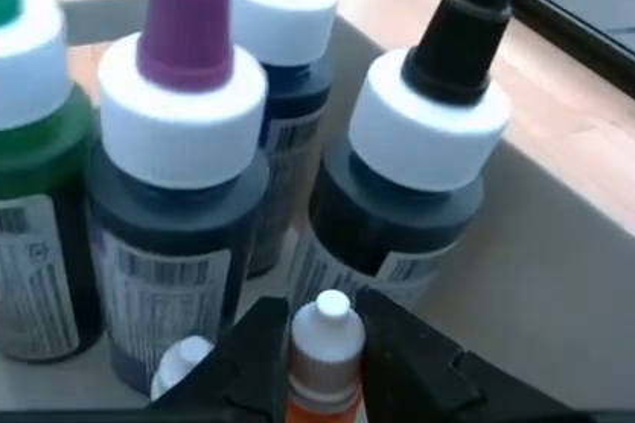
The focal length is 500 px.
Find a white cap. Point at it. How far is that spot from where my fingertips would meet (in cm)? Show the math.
Where the fingertips would meet: at (321, 308), depth ≈ 10.9 cm
White cap: at (425, 140), depth ≈ 8.6 cm
Forward = object depth - fingertip depth = 8.6 - 10.9 = -2.3 cm
Right of the fingertips ≈ 1.6 cm
Down from the fingertips ≈ -3.3 cm
Straight-line distance = √(forward² + right² + down²) = √((-2.3)² + 1.6² + (-3.3)²) = 4.3 cm
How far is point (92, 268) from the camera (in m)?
0.121
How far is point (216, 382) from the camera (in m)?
0.065
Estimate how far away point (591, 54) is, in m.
0.354
